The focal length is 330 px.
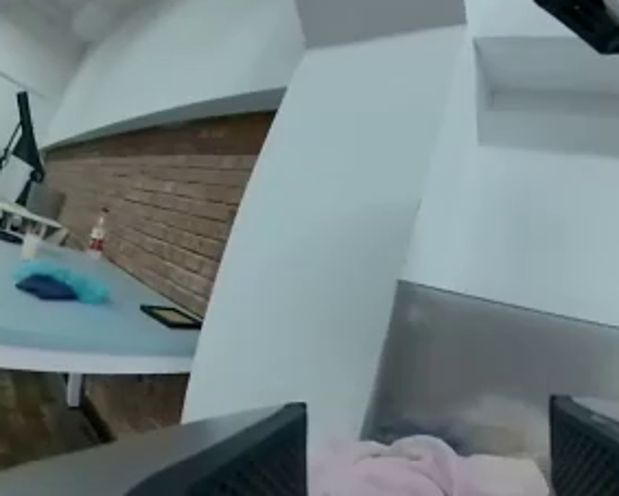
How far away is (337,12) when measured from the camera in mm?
622

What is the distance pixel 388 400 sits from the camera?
1.167 ft

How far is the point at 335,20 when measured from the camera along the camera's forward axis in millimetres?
638

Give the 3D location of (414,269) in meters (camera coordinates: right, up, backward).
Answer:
(0.146, -0.032, -0.451)

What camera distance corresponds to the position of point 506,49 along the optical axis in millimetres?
466

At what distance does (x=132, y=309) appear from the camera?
2.860 feet

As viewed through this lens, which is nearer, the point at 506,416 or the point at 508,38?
the point at 506,416

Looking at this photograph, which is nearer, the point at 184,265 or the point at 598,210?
the point at 598,210

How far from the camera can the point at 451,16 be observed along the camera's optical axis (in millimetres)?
477

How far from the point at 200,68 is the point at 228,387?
1.15 meters

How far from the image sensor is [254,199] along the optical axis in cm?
67.2

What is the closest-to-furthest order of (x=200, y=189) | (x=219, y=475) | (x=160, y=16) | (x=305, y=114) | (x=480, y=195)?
(x=219, y=475)
(x=480, y=195)
(x=305, y=114)
(x=200, y=189)
(x=160, y=16)

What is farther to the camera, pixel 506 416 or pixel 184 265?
pixel 184 265

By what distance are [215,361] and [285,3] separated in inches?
43.21

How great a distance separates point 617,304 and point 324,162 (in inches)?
21.83

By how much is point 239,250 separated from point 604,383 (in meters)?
0.61

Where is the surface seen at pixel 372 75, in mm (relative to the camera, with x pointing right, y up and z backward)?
(102, 322, -568)

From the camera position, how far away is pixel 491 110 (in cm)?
58.5

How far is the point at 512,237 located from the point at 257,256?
1.524 feet

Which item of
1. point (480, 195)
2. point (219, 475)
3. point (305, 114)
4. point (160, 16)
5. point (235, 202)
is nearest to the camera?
point (219, 475)

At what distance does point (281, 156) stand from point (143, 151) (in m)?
1.31

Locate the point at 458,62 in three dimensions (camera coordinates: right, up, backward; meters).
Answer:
(0.225, 0.312, -0.460)

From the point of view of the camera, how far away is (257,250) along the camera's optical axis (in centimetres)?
62.8
